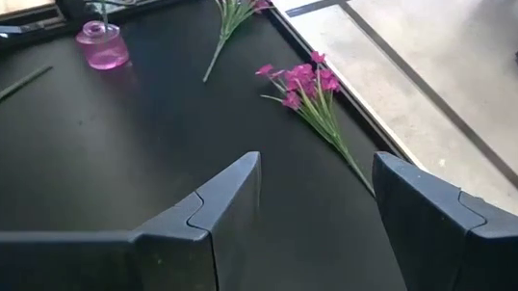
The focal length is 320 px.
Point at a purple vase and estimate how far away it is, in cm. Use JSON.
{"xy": [104, 44], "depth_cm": 55.2}
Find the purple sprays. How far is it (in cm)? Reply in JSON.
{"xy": [301, 84], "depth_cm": 58.9}
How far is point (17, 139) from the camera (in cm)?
49.1
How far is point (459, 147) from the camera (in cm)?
165.3
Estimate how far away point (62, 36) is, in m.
0.610
